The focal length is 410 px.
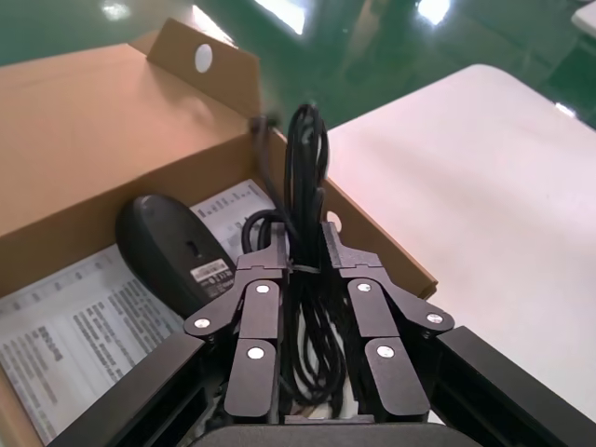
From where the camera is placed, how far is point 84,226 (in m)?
0.254

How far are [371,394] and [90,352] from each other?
20.8 centimetres

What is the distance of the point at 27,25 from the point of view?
157.8cm

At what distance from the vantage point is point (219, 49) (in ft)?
1.048

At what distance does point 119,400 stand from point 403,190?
0.347 metres

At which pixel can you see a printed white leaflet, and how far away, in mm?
(66, 336), 238 mm

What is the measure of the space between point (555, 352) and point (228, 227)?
0.905 ft

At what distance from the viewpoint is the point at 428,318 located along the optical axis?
4.25 inches

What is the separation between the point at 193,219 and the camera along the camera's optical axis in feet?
0.892

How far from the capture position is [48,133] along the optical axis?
27.2cm

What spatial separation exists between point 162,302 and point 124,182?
8.1 centimetres

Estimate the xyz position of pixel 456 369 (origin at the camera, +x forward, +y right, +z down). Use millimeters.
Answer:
(96, 37, 34)

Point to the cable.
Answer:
(307, 177)

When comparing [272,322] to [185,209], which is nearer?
[272,322]

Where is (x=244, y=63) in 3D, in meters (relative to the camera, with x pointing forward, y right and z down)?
(0.311, -0.042, -0.123)

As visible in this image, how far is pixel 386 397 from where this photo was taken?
8.2 cm

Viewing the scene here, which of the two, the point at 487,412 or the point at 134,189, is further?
the point at 134,189

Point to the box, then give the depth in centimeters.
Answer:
(39,140), 26.6 centimeters

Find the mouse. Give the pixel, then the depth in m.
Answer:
(165,247), 0.244 m

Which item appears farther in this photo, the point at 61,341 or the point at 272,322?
the point at 61,341

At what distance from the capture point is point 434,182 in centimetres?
41.1
